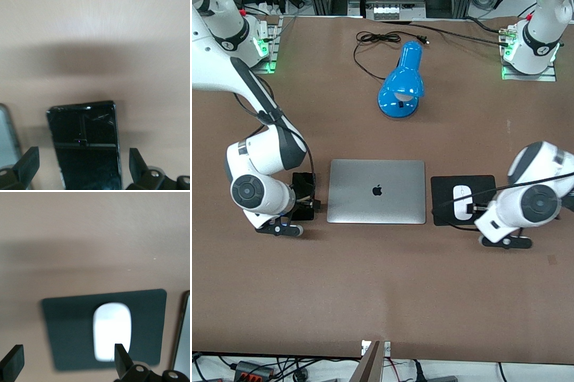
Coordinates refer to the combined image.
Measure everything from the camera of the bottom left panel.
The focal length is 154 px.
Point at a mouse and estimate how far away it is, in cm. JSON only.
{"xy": [112, 328], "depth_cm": 26.9}
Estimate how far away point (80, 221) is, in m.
0.22
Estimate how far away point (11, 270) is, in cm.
24.3
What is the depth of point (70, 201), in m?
0.21
